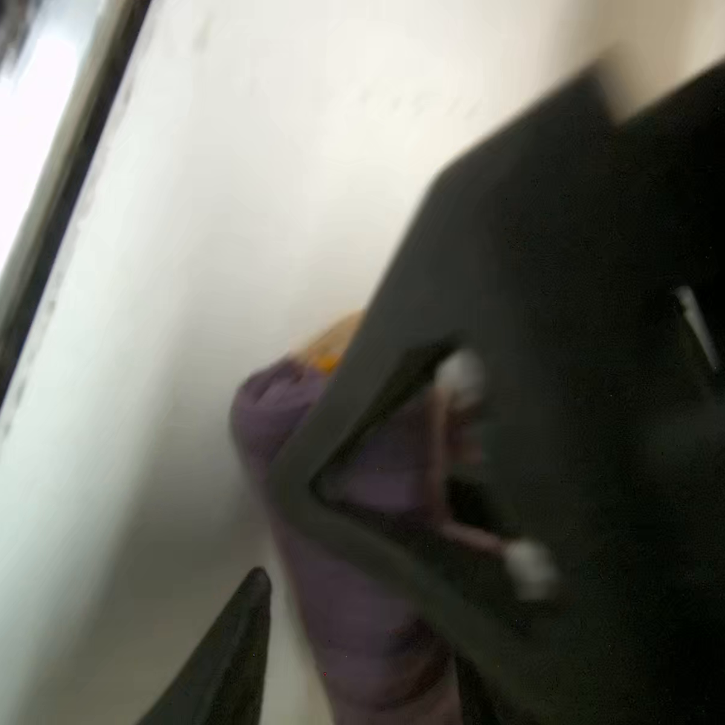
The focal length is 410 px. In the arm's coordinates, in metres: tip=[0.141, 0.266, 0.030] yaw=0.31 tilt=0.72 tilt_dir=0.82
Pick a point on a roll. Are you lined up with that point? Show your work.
Roll: at (331, 596)
Going straight down, the gripper lands at: (355, 585)
Error right in the image ~ -0.008 m
Error up in the image ~ 0.004 m
Image right, in the arm's axes = (cos(yaw), sin(yaw)) = (cos(0.31), sin(0.31)) = (0.952, 0.305)
Image up, in the arm's axes = (-sin(yaw), cos(yaw)) = (-0.305, 0.952)
Move = error right * image right + error up * image up = -0.008 * (0.952, 0.305) + 0.004 * (-0.305, 0.952) = (-0.009, 0.001) m
Goal = tip + move = (0.141, 0.266) + (-0.009, 0.001) = (0.132, 0.267) m
Distance to move = sqrt((-0.009)**2 + 0.001**2) = 0.009 m
Lined up (within 0.02 m)? 0.009 < 0.02, so yes
